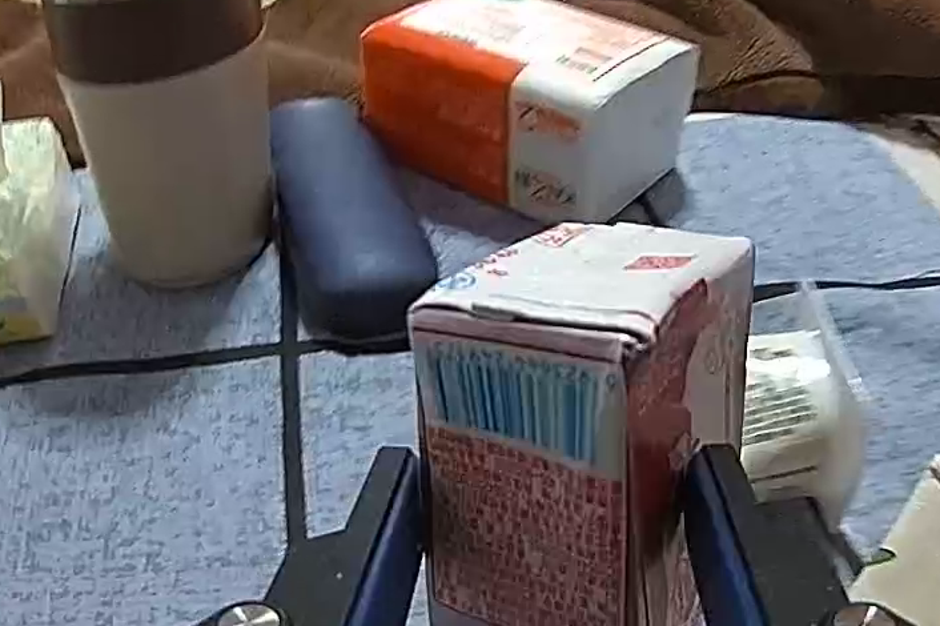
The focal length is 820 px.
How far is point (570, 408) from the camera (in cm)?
9.7
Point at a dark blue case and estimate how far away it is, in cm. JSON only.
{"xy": [360, 257], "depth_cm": 29.6}
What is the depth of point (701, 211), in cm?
37.6
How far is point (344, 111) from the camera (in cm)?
37.3
